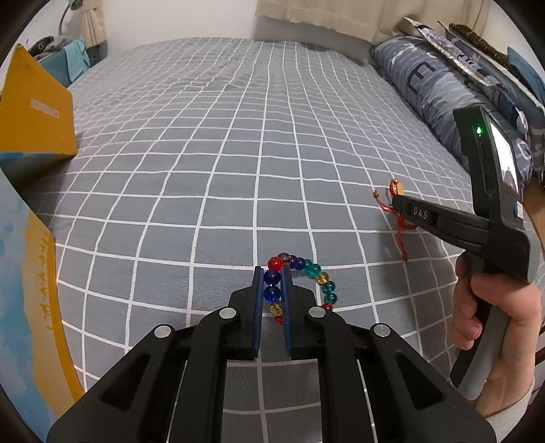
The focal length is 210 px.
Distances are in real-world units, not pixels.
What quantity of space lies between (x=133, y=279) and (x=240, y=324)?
0.397ft

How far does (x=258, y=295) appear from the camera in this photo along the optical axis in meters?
0.09

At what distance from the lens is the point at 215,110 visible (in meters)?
0.33

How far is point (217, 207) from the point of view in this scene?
195 millimetres

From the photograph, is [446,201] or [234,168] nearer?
[234,168]

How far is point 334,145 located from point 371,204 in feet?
0.41

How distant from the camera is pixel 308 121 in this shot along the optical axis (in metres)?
0.35

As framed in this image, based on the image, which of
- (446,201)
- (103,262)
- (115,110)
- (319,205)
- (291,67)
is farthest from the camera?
(291,67)

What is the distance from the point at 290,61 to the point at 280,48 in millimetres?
161

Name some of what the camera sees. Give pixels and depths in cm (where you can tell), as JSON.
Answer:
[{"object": "red cord", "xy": [400, 232]}, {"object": "grey checked bedsheet", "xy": [238, 153], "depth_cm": 25.2}, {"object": "yellow cardboard box", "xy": [34, 112]}]

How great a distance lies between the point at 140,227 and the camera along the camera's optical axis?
0.550 feet

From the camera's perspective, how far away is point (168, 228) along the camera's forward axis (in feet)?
0.57

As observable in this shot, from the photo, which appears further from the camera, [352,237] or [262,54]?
[262,54]

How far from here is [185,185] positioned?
206 millimetres

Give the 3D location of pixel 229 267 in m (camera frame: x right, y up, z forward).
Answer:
(-0.032, -0.034, 0.161)

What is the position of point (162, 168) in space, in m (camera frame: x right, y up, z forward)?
(-0.128, 0.065, 0.218)

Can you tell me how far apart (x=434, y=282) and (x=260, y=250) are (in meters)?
0.20

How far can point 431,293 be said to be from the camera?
0.17 metres
